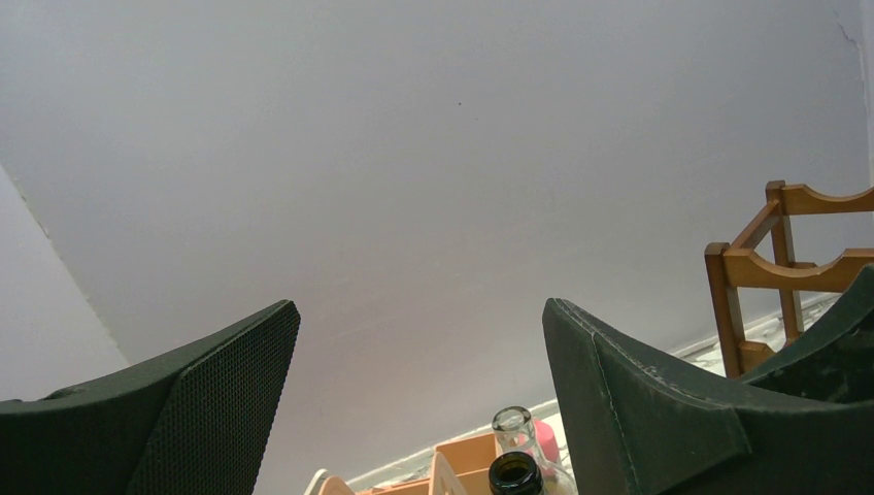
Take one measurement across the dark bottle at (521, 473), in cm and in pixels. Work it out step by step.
True size ≈ 2.7 cm
Endpoints: (489, 473), (540, 473)
Size in pixels = 540 − 489 = 51 px
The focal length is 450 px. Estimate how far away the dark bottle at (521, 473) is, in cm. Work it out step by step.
Depth = focal length × true size ÷ size in pixels = 450 × 2.7 ÷ 51 = 23.8 cm
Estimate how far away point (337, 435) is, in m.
0.701
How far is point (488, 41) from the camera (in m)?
0.591
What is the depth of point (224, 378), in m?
0.097
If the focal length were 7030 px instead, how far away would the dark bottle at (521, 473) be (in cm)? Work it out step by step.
Depth = focal length × true size ÷ size in pixels = 7030 × 2.7 ÷ 51 = 372.2 cm
